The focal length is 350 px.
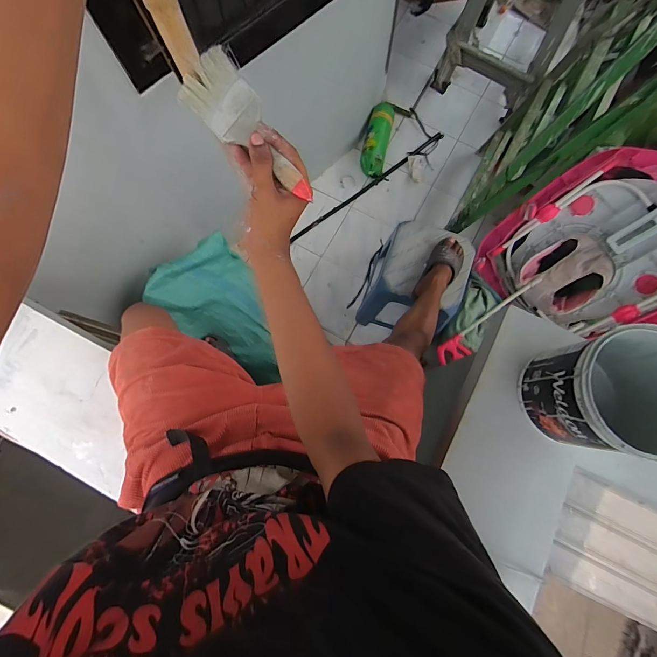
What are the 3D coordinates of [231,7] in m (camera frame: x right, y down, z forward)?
(-0.209, -0.692, 0.760)

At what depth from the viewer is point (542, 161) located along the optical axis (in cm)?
107.6

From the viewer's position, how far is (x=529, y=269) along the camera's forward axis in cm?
129.7

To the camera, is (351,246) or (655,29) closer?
(655,29)

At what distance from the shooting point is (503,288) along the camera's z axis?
134.1 cm

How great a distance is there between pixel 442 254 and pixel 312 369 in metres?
0.89

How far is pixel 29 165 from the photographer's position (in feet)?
0.68

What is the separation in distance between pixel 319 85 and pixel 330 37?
0.524ft

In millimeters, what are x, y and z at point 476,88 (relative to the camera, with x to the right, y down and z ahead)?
(788, -1275, 1871)

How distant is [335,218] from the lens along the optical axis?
1701 mm

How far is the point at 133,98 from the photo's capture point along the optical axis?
0.90 m

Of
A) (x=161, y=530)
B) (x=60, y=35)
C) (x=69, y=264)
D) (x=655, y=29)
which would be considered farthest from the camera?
(x=69, y=264)

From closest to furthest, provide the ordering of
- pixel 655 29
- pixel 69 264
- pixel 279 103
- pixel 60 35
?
pixel 60 35, pixel 655 29, pixel 69 264, pixel 279 103

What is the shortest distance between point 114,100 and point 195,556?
104.0 centimetres

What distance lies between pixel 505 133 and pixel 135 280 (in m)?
1.61

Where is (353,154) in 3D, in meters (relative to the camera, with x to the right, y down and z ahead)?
(0.119, -0.844, 1.711)

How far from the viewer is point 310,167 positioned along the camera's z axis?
1.66 meters

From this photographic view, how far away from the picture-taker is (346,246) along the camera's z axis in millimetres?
1672

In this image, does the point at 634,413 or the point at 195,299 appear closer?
the point at 634,413

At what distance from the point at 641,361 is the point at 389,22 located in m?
1.53

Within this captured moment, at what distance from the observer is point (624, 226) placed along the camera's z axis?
1.12 metres

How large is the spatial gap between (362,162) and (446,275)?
88.4 cm

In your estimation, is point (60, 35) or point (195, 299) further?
point (195, 299)
